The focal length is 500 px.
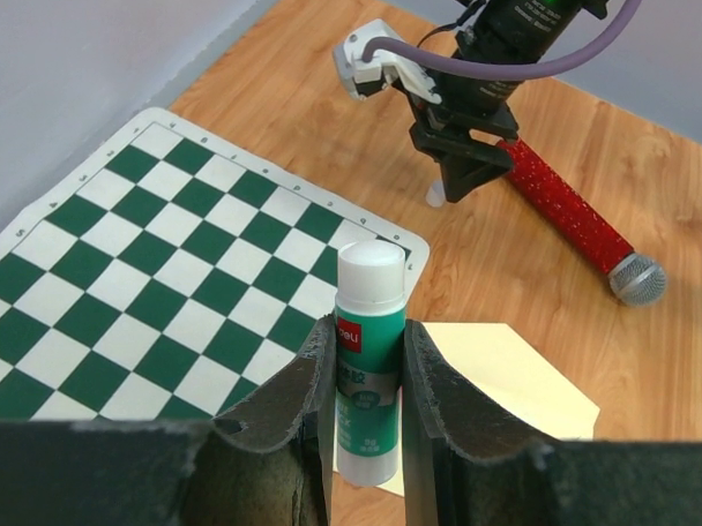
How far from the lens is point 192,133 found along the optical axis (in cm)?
52.6

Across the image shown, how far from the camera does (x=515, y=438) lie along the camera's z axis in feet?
0.225

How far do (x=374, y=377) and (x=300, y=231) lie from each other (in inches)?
14.20

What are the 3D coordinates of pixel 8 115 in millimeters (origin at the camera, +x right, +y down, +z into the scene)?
(-268, -115, 403)

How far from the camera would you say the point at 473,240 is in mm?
514

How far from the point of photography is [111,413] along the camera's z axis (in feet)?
1.237

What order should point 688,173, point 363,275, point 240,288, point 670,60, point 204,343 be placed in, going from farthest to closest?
point 670,60 > point 688,173 > point 240,288 > point 204,343 > point 363,275

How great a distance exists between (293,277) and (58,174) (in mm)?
238

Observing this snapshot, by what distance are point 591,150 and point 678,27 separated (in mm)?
208

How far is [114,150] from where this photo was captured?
0.499m

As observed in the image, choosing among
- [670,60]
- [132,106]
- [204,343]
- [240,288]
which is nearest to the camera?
[204,343]

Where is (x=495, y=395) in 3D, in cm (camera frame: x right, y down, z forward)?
(12.6, 11.5, 42.6)

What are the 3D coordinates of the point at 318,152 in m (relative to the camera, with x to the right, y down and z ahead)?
(-0.035, -0.118, 0.540)

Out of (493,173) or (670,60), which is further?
(670,60)

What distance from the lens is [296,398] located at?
88mm

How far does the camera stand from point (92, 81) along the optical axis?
18.48 inches

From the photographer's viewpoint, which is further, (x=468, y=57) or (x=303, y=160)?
(x=303, y=160)

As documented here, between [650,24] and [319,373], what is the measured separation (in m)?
0.755

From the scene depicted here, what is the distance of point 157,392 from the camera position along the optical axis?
0.389 meters

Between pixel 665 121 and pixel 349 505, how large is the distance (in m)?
0.716

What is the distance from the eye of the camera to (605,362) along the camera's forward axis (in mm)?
462

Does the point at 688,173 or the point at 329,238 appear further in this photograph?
the point at 688,173
